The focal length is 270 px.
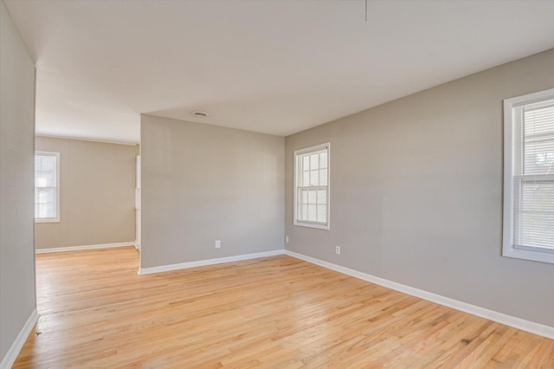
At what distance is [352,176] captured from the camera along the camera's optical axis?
4.08 m

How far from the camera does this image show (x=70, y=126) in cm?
487

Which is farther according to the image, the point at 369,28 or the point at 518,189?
the point at 518,189

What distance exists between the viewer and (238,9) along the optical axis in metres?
1.80

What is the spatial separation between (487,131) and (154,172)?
4363mm

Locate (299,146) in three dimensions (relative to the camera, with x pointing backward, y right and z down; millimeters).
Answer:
(-5262, 438, -747)

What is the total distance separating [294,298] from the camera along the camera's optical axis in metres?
3.13

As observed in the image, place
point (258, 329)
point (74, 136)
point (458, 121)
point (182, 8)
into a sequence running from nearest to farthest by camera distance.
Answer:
point (182, 8) → point (258, 329) → point (458, 121) → point (74, 136)

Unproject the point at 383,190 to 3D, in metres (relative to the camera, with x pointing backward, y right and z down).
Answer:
(-3.61, 1.46, 0.08)

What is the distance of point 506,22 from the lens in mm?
1935

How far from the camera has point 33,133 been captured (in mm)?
2469

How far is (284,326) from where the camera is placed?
2.46 metres

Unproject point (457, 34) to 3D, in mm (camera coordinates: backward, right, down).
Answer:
(-2068, 1408, -1172)

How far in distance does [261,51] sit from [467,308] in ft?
10.6

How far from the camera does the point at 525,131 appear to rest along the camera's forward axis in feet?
7.96

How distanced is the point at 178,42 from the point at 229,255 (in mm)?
3668

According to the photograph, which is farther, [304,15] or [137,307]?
[137,307]

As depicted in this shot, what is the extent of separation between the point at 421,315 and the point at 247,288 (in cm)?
201

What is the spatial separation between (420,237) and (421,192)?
538 mm

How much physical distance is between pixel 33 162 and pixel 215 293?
2.32 metres

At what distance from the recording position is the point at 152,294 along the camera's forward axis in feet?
10.8

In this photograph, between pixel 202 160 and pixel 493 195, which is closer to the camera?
pixel 493 195

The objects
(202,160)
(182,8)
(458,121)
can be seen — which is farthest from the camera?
(202,160)
